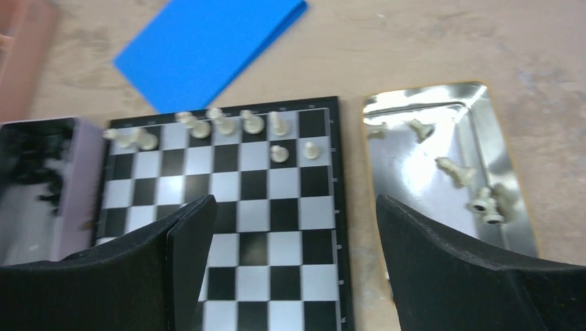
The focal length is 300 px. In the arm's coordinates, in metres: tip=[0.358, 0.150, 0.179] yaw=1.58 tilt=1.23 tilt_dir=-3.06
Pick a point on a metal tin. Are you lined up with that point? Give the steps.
Metal tin: pixel (452, 106)
Going straight down, the gripper lands at: (328, 234)
Error right in the image ≈ 0.134 m
Error up in the image ≈ 0.129 m
Image right, in the arm's axes = (cos(yaw), sin(yaw)) = (cos(1.58), sin(1.58)) = (-0.009, 1.000)
Image up, in the arm's axes = (-sin(yaw), cos(yaw)) = (-1.000, -0.009)
Move = error right × image right + error up × image up = 0.134 × (-0.009, 1.000) + 0.129 × (-1.000, -0.009) = (-0.130, 0.133) m
Goal = tip + move = (0.358, 0.150) + (-0.130, 0.133) = (0.228, 0.283) m
Distance to move = √((-0.130)² + 0.133²) = 0.186 m
Lined up (within 0.02 m)? 0.186 ≥ 0.02, so no
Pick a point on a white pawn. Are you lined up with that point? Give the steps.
White pawn: pixel (253, 121)
Going straight down, the gripper lands at: (328, 234)
Error right in the image ≈ -0.072 m
Error up in the image ≈ 0.115 m
Image right, in the arm's axes = (cos(yaw), sin(yaw)) = (cos(1.58), sin(1.58)) = (-0.009, 1.000)
Image up, in the arm's axes = (-sin(yaw), cos(yaw)) = (-1.000, -0.009)
Move = error right × image right + error up × image up = -0.072 × (-0.009, 1.000) + 0.115 × (-1.000, -0.009) = (-0.114, -0.073) m
Goal = tip + move = (0.358, 0.150) + (-0.114, -0.073) = (0.244, 0.077) m
Distance to move = √((-0.114)² + (-0.073)²) = 0.135 m
Lined up (within 0.02 m)? 0.135 ≥ 0.02, so no
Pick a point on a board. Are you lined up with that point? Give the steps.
Board: pixel (277, 285)
Going straight down, the gripper lands at: (328, 234)
Error right in the image ≈ -0.049 m
Error up in the image ≈ -0.047 m
Image right, in the arm's axes = (cos(yaw), sin(yaw)) = (cos(1.58), sin(1.58)) = (-0.009, 1.000)
Image up, in the arm's axes = (-sin(yaw), cos(yaw)) = (-1.000, -0.009)
Move = error right × image right + error up × image up = -0.049 × (-0.009, 1.000) + (-0.047) × (-1.000, -0.009) = (0.047, -0.049) m
Goal = tip + move = (0.358, 0.150) + (0.047, -0.049) = (0.405, 0.101) m
Distance to move = √(0.047² + (-0.049)²) = 0.068 m
Lined up (within 0.02 m)? 0.068 ≥ 0.02, so no
